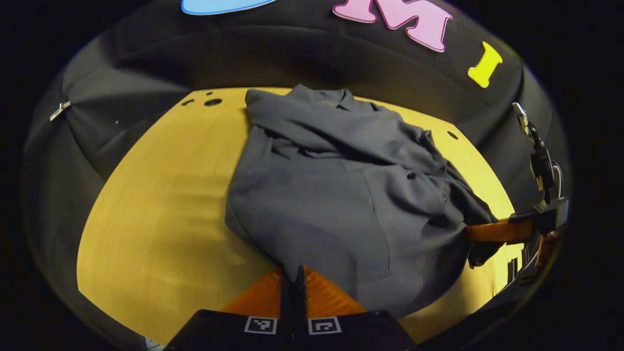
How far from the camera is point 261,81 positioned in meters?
0.50

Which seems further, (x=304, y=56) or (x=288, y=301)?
(x=304, y=56)

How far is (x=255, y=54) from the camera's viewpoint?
39.5 centimetres

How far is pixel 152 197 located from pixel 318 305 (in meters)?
0.28

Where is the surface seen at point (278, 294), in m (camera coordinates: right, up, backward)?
(-0.019, -0.084, -0.090)

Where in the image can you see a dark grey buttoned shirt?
(341,196)

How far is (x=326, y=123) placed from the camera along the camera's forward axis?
301 millimetres

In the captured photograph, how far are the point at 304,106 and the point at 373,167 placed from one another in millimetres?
180

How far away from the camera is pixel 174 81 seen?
41.8cm

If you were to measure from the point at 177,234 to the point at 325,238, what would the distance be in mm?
186

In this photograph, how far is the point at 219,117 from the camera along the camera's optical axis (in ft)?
1.24

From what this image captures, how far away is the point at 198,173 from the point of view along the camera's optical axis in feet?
0.82

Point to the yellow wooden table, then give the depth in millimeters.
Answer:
(157, 207), 192 millimeters

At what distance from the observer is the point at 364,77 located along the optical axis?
0.49m

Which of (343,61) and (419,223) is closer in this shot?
(419,223)

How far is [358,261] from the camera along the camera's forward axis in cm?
18.2

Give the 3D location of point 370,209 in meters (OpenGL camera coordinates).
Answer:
(0.079, -0.050, -0.234)

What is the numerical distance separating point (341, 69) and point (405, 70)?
210mm

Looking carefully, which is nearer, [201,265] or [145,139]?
[201,265]
